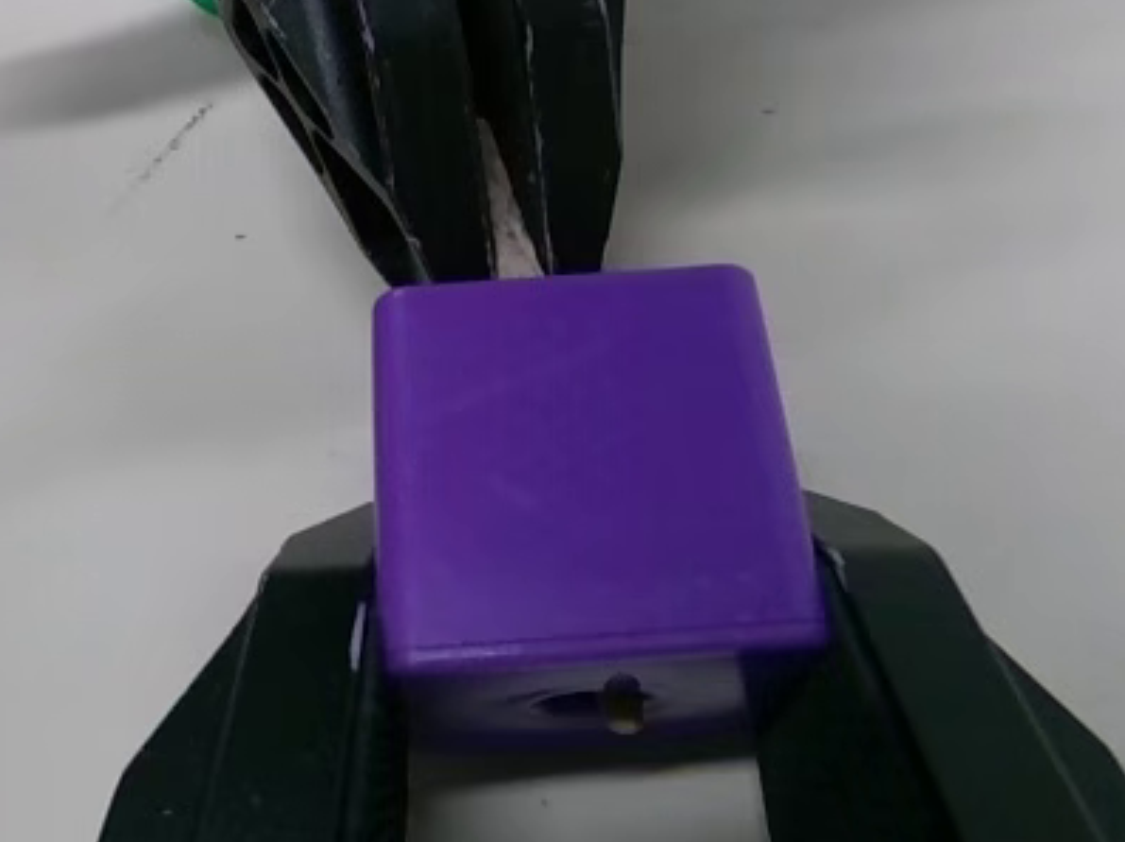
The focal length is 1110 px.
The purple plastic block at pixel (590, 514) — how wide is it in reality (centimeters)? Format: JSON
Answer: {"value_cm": 2.8}
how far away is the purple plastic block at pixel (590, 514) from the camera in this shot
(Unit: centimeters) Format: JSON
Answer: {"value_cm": 7.3}
